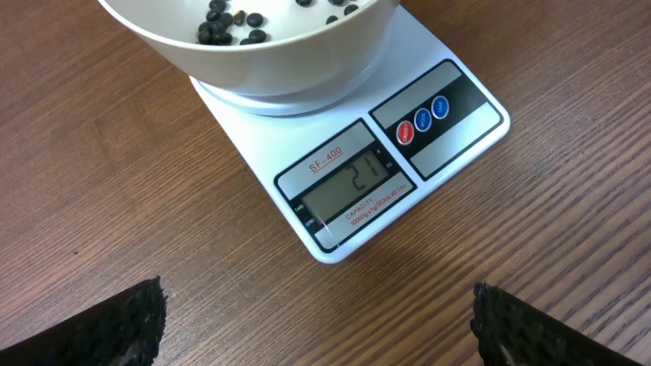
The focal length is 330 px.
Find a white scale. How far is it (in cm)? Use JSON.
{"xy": [349, 161], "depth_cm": 20.1}
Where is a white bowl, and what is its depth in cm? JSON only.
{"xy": [281, 66], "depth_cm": 14.4}
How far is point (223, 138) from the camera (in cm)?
23.6
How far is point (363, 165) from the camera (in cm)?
20.0
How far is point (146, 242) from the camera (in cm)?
21.6
